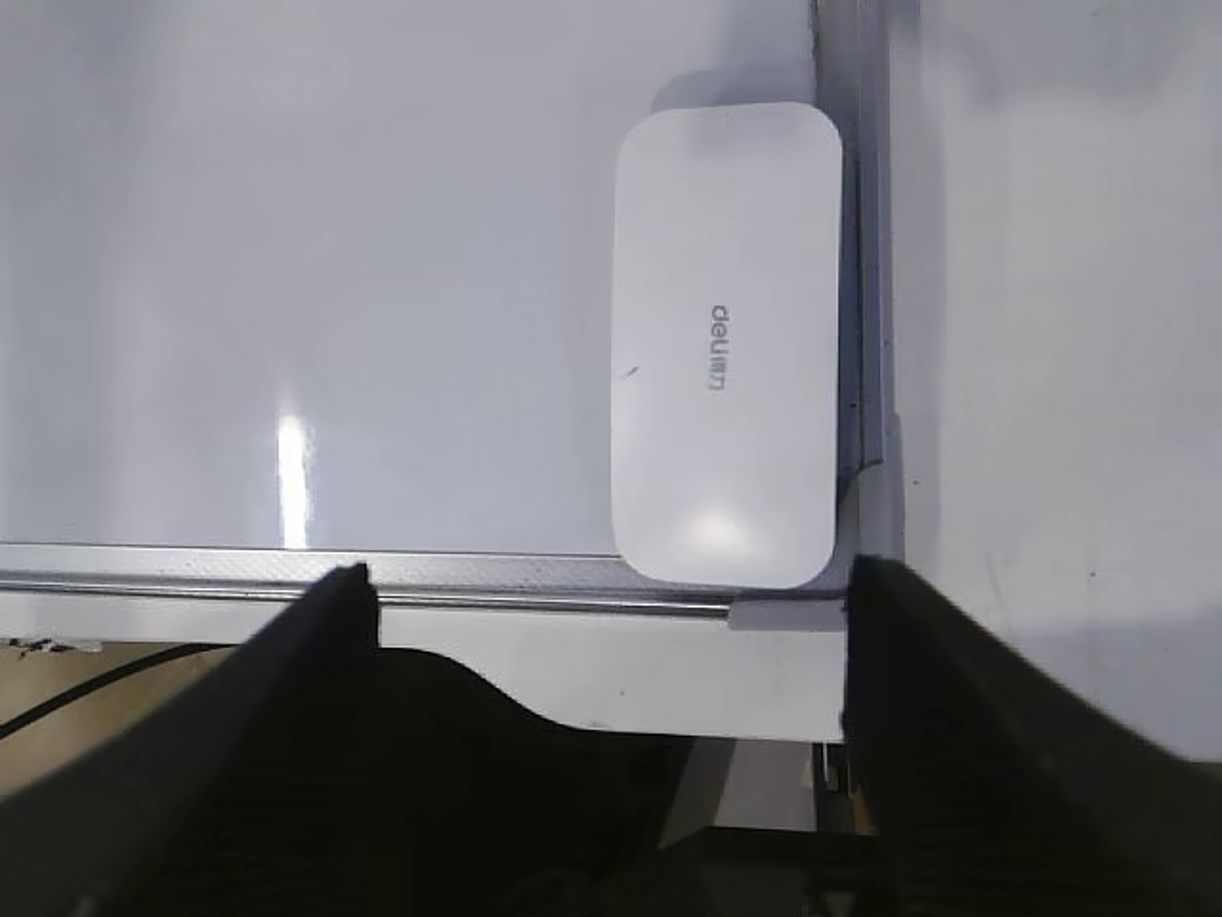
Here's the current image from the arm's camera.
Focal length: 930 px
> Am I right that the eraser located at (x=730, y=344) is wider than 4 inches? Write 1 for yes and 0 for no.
0
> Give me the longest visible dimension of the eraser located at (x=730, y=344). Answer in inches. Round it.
Best guess, 6 inches.
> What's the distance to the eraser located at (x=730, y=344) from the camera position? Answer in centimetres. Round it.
Roughly 28 centimetres from the viewpoint.
